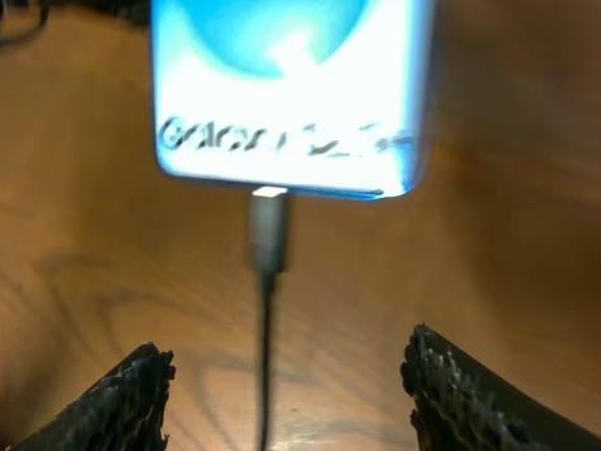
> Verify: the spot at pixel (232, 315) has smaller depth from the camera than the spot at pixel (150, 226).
yep
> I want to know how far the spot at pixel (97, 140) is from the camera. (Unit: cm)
~43.7 cm
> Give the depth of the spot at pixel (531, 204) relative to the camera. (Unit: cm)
~28.4 cm
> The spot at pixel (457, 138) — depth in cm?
~31.5 cm
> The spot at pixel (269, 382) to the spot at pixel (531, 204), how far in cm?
~22.0 cm
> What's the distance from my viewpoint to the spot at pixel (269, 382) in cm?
~29.5 cm
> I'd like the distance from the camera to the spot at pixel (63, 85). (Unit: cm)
~49.0 cm
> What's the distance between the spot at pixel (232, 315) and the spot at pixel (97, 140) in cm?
~26.6 cm
